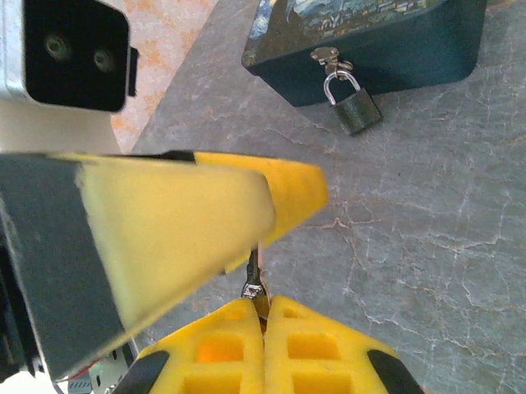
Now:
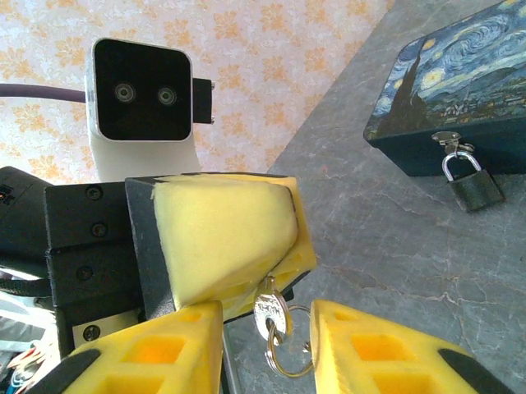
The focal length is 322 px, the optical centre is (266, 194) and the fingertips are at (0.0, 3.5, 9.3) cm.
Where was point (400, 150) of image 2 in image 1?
[282, 77]
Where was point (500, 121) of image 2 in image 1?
[375, 30]
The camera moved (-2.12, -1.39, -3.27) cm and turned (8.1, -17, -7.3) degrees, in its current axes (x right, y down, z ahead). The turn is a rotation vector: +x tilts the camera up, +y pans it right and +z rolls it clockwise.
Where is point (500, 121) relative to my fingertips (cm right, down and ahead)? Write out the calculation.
In image 1: (375, 30)
Lens distortion: small
Without the rotation = (375, 30) rotated by (-8.1, 17, 7.3) degrees = (507, 85)
Parallax in y = 85 - 121 = -36 px
Pixels from centre = 85 - 194 = -109 px
Depth = (focal length * move down - pixels from centre * move ahead) / parallax = (322 * (-1.39) - (-109) * (-3.27)) / (-36) = (-447.58 - 356.43) / (-36) = -804.01 / (-36) = 22.3 cm
Right of the camera ≈ 16.4 cm
Down from the camera ≈ -5.1 cm
From the fingertips = (right, down, depth) - fingertips = (16.4, -5.1, 22.3) - (0.0, 3.5, 9.3) = (16.4, -8.6, 13.0) cm
Would the fingertips close on that exact spot? no
